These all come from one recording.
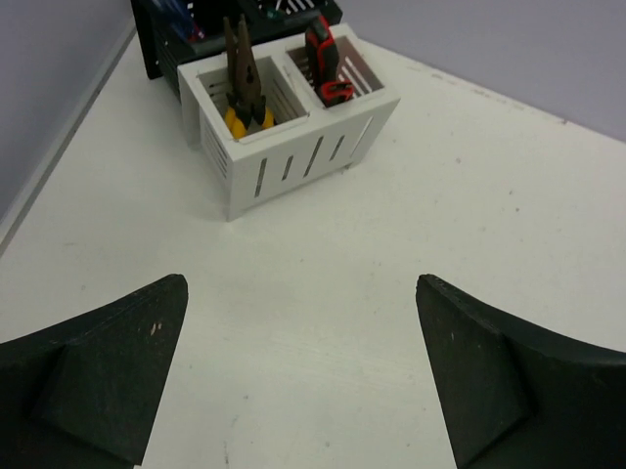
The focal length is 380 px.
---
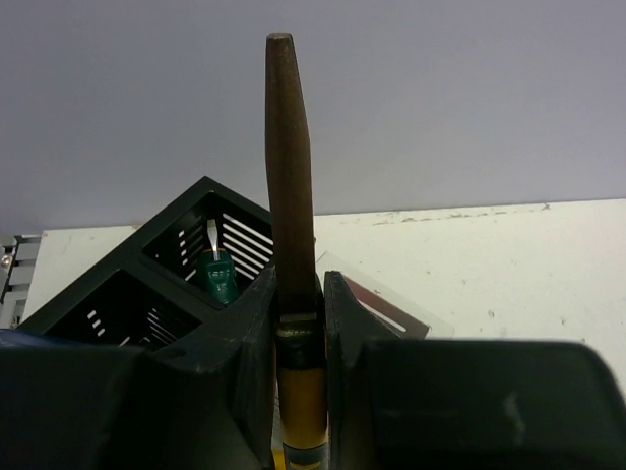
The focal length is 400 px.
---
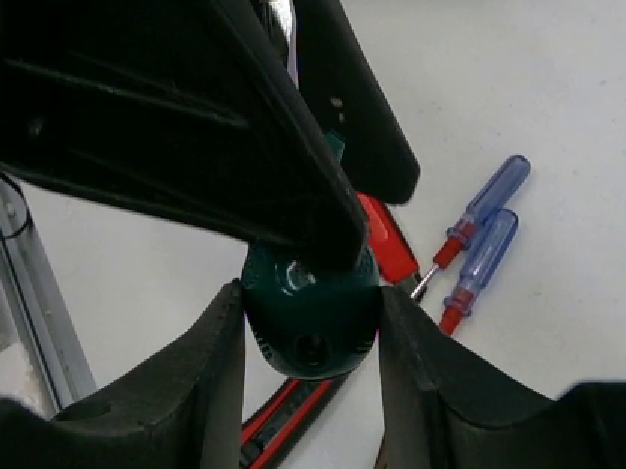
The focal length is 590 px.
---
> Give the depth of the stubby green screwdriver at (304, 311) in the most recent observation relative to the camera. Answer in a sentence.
The stubby green screwdriver at (304, 311) in the most recent observation appears at a camera distance of 137 millimeters.
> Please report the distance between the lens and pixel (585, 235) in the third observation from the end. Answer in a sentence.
By my estimate, pixel (585, 235) in the third observation from the end is 550 millimeters from the camera.
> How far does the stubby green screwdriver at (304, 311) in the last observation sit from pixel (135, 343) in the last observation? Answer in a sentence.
A straight line from pixel (135, 343) in the last observation to the stubby green screwdriver at (304, 311) in the last observation would be 360 millimeters long.
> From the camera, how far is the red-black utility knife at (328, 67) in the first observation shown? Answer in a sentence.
By my estimate, the red-black utility knife at (328, 67) in the first observation shown is 355 millimeters from the camera.
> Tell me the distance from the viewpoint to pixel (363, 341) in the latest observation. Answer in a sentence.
Pixel (363, 341) in the latest observation sits 144 millimeters from the camera.
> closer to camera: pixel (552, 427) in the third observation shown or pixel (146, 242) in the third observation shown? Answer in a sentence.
Between pixel (146, 242) in the third observation shown and pixel (552, 427) in the third observation shown, the nearer to the camera turns out to be pixel (552, 427) in the third observation shown.
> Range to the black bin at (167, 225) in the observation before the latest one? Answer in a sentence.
The black bin at (167, 225) in the observation before the latest one has a depth from the camera of 287 millimeters.
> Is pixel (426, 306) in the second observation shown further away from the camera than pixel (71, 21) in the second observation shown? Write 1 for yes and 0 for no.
1
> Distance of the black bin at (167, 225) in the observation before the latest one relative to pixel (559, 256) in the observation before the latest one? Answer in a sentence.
The direct distance between pixel (559, 256) in the observation before the latest one and the black bin at (167, 225) in the observation before the latest one works out to 488 millimeters.
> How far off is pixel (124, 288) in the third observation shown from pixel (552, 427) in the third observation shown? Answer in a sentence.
A straight line from pixel (552, 427) in the third observation shown to pixel (124, 288) in the third observation shown would be 476 millimeters long.
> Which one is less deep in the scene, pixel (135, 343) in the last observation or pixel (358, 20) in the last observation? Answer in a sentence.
Checking pixel (135, 343) in the last observation against pixel (358, 20) in the last observation, the one with less depth is pixel (135, 343) in the last observation.
